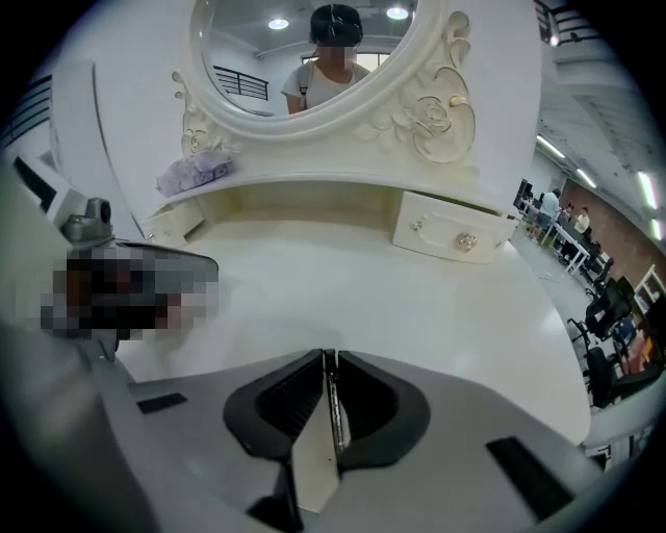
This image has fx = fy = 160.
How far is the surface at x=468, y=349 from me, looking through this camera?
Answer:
0.11 m.
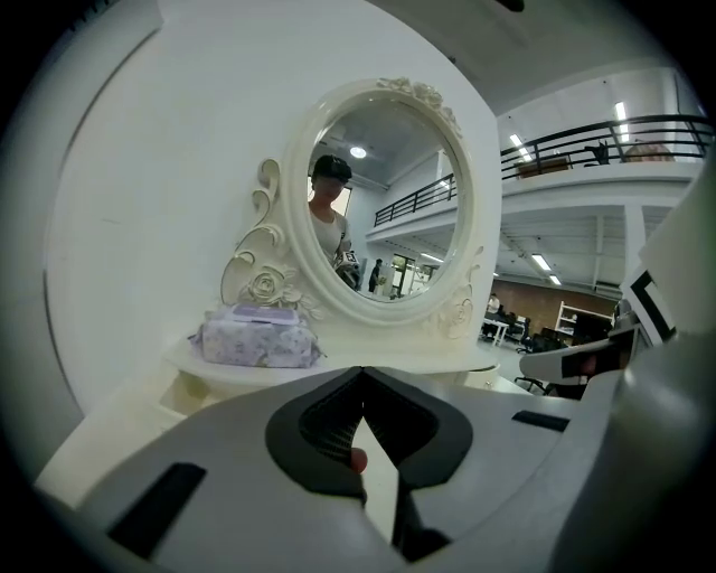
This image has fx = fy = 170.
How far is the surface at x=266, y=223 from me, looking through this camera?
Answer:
0.27 m.
